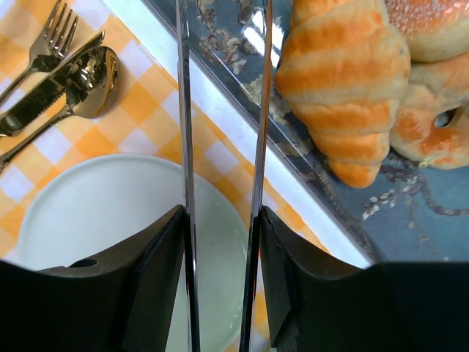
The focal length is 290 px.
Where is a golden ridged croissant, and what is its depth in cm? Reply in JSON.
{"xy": [342, 73], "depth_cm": 15.8}
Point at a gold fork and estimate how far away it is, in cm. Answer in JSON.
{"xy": [47, 50], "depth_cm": 22.6}
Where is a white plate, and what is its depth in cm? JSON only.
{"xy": [106, 198], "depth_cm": 24.4}
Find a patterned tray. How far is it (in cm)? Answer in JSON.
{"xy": [411, 216], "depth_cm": 24.4}
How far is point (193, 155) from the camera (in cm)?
23.5
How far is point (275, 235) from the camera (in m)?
0.102
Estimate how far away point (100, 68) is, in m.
0.203
